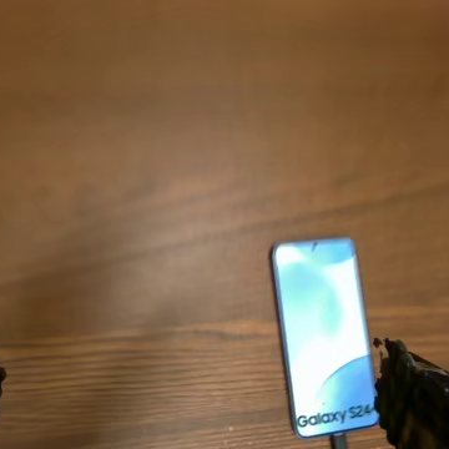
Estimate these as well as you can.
The gripper needs to line up with the phone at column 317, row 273; what side-to-side move does that take?
Answer:
4.2 inches to the right
What is the forward (approach-axis) distance from the jaw tips to the phone?
Answer:
8.7 inches
